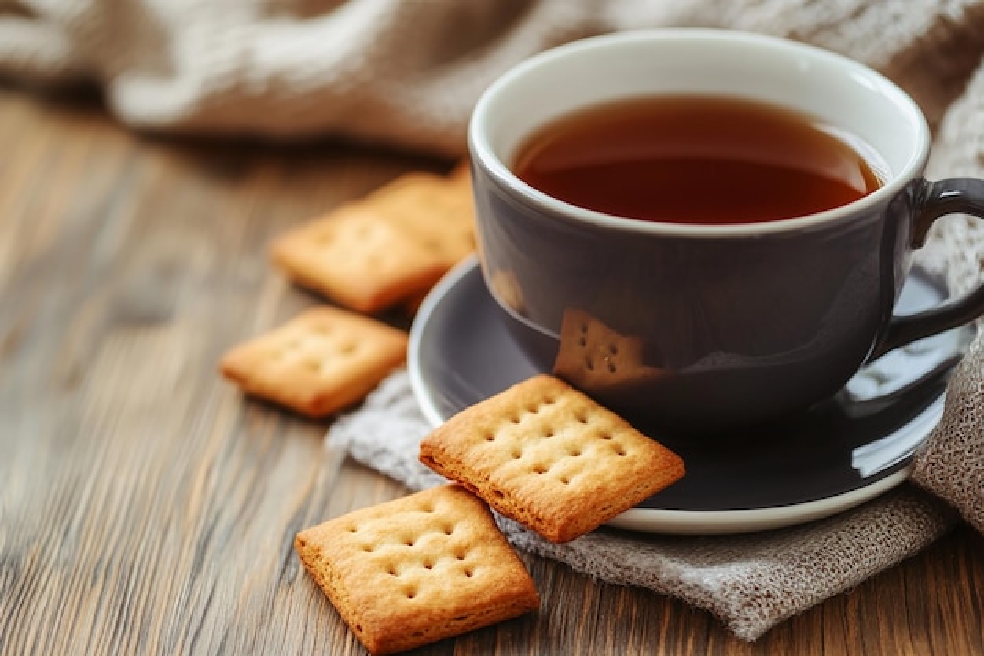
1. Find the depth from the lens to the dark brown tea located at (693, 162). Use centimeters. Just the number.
44.9
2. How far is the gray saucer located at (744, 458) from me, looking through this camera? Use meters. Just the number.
0.419
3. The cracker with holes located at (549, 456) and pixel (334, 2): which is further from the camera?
pixel (334, 2)
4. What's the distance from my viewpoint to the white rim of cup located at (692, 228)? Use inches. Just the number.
15.1
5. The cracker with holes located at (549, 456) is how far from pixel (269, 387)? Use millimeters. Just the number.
92
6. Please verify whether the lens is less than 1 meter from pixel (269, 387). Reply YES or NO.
YES
